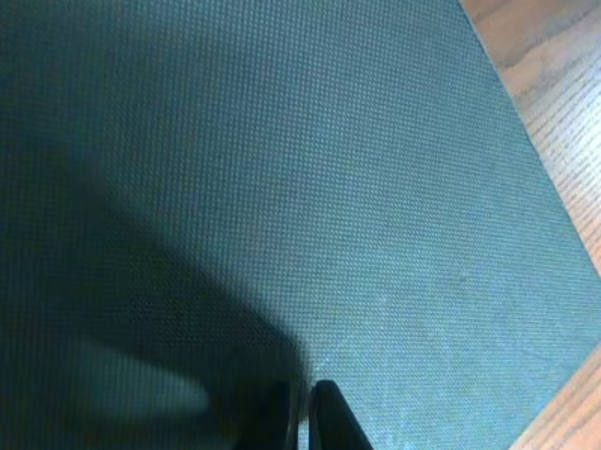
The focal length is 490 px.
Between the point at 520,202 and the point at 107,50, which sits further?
the point at 520,202

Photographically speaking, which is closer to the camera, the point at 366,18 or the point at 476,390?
the point at 366,18

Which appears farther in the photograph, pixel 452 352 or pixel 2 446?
pixel 452 352

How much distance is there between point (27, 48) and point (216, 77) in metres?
0.029

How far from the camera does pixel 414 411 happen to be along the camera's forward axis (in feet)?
0.359

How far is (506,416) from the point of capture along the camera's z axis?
4.89 inches

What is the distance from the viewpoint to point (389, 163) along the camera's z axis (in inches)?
3.98

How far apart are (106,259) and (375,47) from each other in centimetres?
6.4

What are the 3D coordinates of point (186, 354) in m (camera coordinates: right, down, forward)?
(-0.020, 0.023, 0.087)

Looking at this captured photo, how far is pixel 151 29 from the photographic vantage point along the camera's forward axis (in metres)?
0.080

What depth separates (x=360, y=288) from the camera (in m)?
0.101

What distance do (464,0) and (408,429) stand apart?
188 mm

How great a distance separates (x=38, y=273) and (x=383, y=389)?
0.234ft

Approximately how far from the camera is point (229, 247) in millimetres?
89

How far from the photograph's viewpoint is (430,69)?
103mm

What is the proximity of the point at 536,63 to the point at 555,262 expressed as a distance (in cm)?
15.2

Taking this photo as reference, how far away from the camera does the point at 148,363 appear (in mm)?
84

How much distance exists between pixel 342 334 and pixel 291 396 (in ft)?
0.067

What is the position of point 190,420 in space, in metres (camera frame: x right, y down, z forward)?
(-0.020, 0.036, 0.088)

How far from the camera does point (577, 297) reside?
128mm

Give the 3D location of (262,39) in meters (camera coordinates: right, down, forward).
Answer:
(-0.007, -0.033, 0.088)
